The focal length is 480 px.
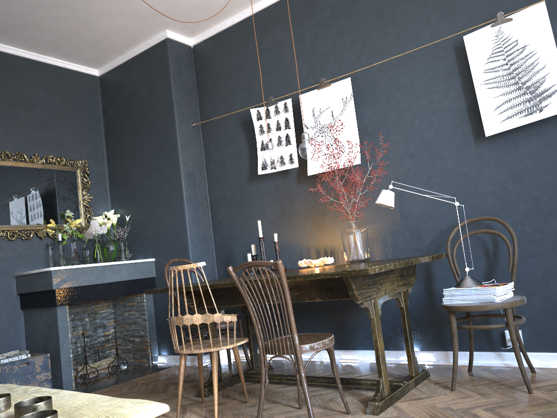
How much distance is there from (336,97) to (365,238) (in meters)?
1.09

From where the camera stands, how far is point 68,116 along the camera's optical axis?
472 cm

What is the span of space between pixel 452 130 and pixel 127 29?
2.93m

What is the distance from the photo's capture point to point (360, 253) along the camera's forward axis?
127 inches

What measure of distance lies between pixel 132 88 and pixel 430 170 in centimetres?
301

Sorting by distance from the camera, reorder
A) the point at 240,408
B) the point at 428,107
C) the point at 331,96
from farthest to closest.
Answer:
the point at 331,96, the point at 428,107, the point at 240,408

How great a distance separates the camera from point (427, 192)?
3.27m

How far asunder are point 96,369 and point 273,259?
178 cm

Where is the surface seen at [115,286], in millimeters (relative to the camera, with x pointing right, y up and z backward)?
(-1414, -599, -4171)

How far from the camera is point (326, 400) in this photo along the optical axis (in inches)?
106

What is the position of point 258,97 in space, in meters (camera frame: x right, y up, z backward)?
(-0.17, 1.02, -4.15)

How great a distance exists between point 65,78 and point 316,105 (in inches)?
105

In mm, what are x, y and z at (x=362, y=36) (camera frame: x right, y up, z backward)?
(620, 1327, -3558)

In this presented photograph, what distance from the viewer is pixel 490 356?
300 cm

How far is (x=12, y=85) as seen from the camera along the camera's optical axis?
432cm

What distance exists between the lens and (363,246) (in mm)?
3238

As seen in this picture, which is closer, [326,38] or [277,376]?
[277,376]

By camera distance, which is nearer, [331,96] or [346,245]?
[346,245]

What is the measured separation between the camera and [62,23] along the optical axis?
4.06 m

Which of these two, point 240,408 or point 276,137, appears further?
point 276,137

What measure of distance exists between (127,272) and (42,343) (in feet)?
2.82

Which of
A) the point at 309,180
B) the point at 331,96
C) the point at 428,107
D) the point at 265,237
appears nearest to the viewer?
the point at 428,107

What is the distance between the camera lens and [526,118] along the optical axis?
2818mm
